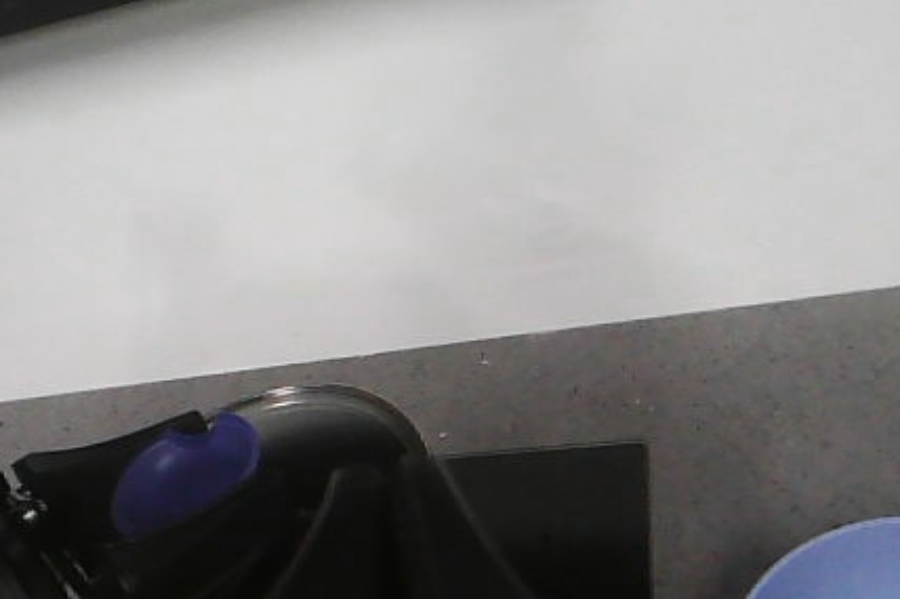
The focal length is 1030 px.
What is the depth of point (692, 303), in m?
0.634
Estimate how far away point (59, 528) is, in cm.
37.4
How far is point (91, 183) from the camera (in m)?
0.644
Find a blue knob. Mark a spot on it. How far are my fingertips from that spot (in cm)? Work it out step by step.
Where the fingertips would meet: at (401, 538), depth ≈ 11.7 cm
Blue knob: at (188, 471), depth ≈ 39.3 cm
Ahead = object depth - fingertip depth = 39.3 - 11.7 = 27.6 cm
Right of the fingertips ≈ -8.0 cm
Down from the fingertips ≈ 4.9 cm
Total distance = √(ahead² + right² + down²) = √(27.6² + (-8.0)² + 4.9²) = 29.2 cm
